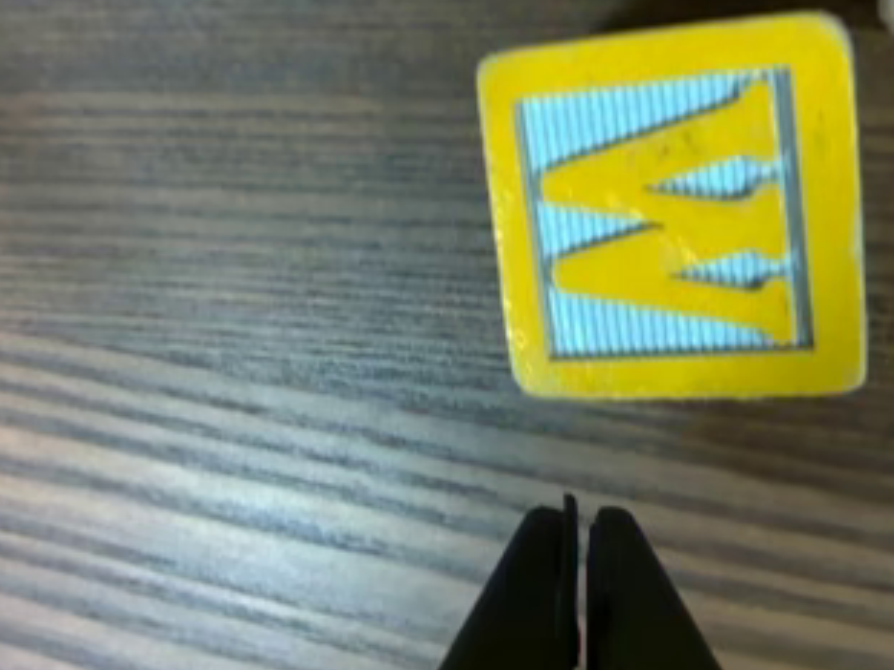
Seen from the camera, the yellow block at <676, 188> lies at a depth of 7.4 centimetres.
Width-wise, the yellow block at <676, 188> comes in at 2.9 centimetres.
